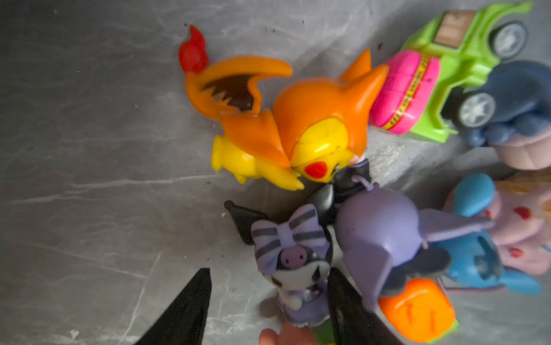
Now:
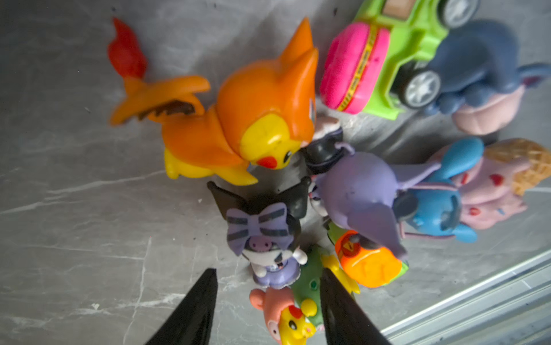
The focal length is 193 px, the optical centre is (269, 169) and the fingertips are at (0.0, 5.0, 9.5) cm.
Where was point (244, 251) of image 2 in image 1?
[274, 271]
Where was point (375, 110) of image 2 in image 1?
[423, 131]
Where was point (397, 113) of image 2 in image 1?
[447, 134]
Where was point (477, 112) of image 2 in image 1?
[528, 145]
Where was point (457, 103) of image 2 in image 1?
[507, 133]
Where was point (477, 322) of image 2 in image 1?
out of view
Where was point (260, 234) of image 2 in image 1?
[293, 243]
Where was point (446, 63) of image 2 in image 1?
[497, 90]
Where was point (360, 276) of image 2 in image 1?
[405, 323]
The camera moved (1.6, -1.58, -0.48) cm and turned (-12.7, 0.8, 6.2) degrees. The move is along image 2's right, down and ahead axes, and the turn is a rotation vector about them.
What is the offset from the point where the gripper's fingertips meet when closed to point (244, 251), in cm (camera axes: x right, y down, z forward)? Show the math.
Same point in image 1: (274, 271)
Lens distortion: small
Corrected for the turn = (274, 271) rotated by (12.7, -0.8, -6.2) degrees = (279, 220)
Disparity in x = 279 − 244 = 35 px
Pixels from centre = 279 − 269 = 10 px
Depth = (focal length × move right − pixels from centre × move ahead) / disparity = (193 × 1.6 − 10 × (-0.48)) / 35 = (308.8 − (-4.8)) / 35 = 313.6 / 35 = 9.0 cm
Right of the camera ≈ -1.2 cm
Down from the camera ≈ 3.6 cm
From the fingertips = (right, down, depth) − fingertips = (-1.2, 3.6, 9.0) − (0.0, 5.0, 9.5) = (-1.2, -1.4, -0.5) cm
Between the fingers? maybe
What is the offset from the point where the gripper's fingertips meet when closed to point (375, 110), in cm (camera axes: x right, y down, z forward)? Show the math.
Same point in image 1: (423, 131)
Lens distortion: small
Corrected for the turn = (423, 131) rotated by (12.7, -0.8, -6.2) degrees = (423, 66)
Disparity in x = 423 − 375 = 48 px
Pixels from centre = 423 − 269 = 154 px
Depth = (focal length × move right − pixels from centre × move ahead) / disparity = (193 × 1.6 − 154 × (-0.48)) / 48 = (308.8 − (-73.92)) / 48 = 382.72 / 48 = 8.0 cm
Right of the camera = (x − centre x) × depth / focal length = (375 − 269) × 8.0 / 193 = 4.4 cm
Down from the camera = (y − centre y) × depth / focal length = (110 − 169) × 8.0 / 193 = -2.4 cm
From the fingertips = (right, down, depth) − fingertips = (4.4, -2.4, 8.0) − (0.0, 5.0, 9.5) = (4.4, -7.4, -1.5) cm
Between the fingers? no
